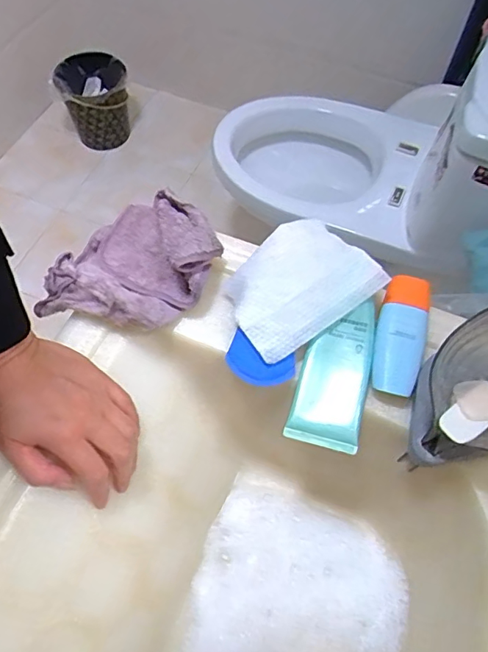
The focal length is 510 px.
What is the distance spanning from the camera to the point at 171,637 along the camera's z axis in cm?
45.9

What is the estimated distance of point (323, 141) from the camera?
4.278 feet

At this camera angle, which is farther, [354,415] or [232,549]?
[232,549]

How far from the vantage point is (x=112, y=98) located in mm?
1607

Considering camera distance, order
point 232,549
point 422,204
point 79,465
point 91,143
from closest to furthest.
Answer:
1. point 79,465
2. point 232,549
3. point 422,204
4. point 91,143

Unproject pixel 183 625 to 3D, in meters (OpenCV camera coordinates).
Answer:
(-0.055, 0.272, 0.466)

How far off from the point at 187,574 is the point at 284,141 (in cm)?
113.0

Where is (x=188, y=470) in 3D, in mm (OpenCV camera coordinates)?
(-54, 140, 498)

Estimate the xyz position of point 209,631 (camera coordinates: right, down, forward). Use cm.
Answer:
(-3.1, 27.8, 46.7)

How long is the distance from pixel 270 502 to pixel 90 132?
1520 mm

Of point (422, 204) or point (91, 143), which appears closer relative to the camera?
point (422, 204)

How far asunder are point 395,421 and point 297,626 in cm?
21.5

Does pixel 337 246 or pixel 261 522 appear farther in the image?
pixel 261 522

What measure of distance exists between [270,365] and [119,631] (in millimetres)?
258

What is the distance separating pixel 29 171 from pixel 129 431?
1.701 m

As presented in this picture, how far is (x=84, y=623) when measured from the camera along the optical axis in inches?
16.23

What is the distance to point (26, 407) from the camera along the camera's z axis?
0.379 metres

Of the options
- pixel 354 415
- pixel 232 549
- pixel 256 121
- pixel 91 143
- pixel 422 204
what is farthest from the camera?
pixel 91 143

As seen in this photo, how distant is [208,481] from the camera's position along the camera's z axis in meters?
0.512

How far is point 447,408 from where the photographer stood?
37.9 centimetres

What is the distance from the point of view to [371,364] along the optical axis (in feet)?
1.431

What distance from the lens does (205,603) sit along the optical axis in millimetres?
477

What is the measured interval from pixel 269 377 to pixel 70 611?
0.803 feet
